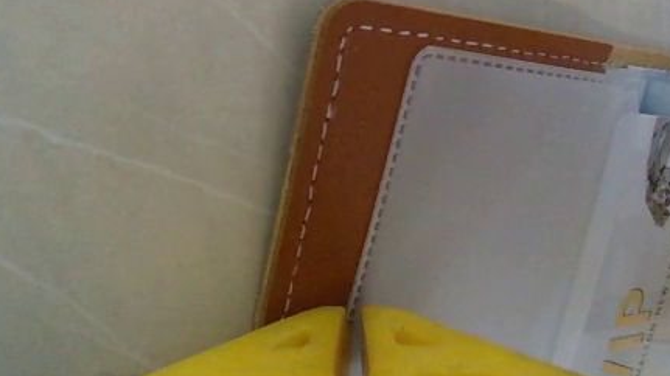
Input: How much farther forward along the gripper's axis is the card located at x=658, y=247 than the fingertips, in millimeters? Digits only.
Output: 36
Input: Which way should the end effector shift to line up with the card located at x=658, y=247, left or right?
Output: right
